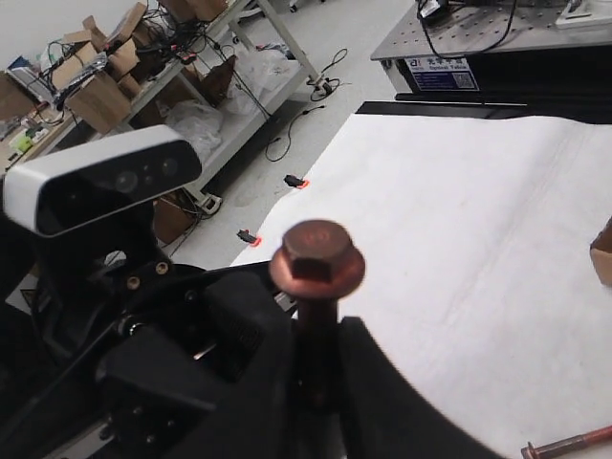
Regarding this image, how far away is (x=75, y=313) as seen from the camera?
0.186 meters

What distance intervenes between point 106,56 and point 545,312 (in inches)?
81.56

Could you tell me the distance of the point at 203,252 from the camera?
2.288 m

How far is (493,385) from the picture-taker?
0.415 metres

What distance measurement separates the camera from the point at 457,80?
2.392 ft

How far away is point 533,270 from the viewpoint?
461 millimetres

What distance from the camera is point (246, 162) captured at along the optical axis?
263.1 centimetres

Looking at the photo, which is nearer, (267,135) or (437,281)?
(437,281)

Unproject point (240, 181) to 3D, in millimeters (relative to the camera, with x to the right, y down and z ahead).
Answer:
(-384, -156, 2529)

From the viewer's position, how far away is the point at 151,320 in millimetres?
177

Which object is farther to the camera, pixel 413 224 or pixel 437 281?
pixel 413 224

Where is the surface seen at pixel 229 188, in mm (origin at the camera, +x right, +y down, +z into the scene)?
(-442, -115, 2540)

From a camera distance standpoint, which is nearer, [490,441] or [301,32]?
[490,441]

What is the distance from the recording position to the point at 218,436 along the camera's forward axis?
7.3cm

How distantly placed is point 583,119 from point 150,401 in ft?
1.886

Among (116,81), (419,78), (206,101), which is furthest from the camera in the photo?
(206,101)

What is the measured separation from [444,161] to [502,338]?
0.266 metres

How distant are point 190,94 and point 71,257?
2851 mm

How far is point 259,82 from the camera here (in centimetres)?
260.7

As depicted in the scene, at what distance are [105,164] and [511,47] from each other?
590 mm

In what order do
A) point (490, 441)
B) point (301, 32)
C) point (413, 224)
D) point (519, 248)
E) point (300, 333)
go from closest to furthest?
point (300, 333), point (490, 441), point (519, 248), point (413, 224), point (301, 32)

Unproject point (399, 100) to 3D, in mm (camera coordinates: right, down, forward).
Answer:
(158, -198, 855)

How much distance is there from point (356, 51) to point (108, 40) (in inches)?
51.10
